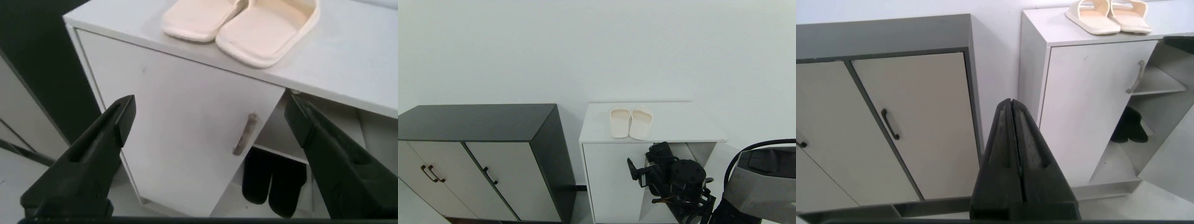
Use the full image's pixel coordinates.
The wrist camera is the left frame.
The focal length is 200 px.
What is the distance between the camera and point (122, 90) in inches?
14.23

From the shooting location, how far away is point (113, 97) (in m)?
0.383

